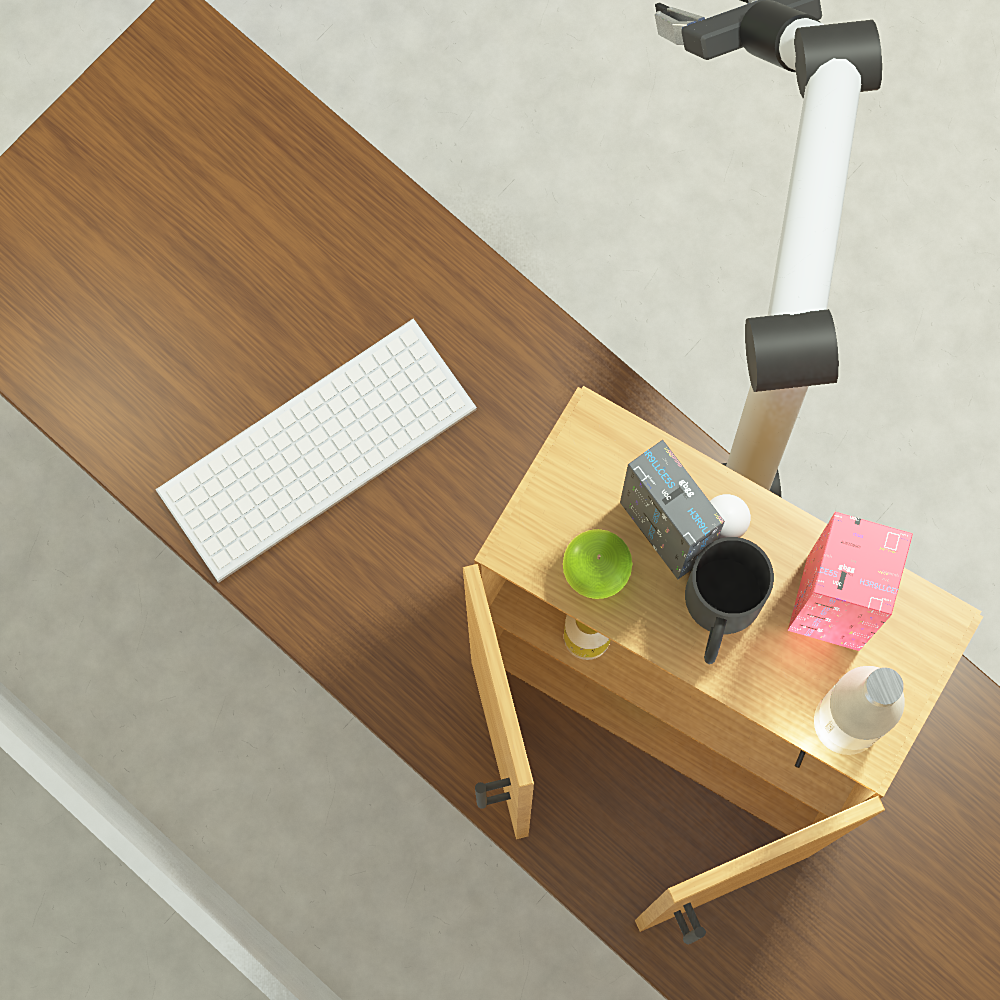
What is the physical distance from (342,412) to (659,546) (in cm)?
74.1

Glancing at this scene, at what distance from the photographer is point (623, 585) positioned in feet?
7.411

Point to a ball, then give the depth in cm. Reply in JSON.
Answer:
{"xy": [732, 515], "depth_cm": 226.3}

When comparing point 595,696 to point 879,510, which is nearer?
point 595,696

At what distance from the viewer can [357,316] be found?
296.1 cm

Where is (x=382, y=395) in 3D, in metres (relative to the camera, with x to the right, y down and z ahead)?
(-0.136, -0.121, 2.924)

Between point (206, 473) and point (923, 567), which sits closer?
point (206, 473)

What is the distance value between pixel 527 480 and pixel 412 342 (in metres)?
0.658

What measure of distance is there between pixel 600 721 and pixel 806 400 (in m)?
1.119

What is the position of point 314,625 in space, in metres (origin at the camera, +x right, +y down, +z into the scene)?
(-0.211, 0.143, 2.885)

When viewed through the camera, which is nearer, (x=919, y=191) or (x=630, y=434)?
(x=630, y=434)

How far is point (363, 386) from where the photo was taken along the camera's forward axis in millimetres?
2926

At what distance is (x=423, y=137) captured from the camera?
12.888ft

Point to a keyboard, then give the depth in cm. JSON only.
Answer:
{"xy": [316, 450], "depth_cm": 291.0}

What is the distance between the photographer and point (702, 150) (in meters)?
3.922

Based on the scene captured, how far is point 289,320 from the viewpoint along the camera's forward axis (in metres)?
2.961

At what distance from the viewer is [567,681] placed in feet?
9.394

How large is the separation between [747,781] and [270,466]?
65.1 cm

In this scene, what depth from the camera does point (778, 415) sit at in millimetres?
2401
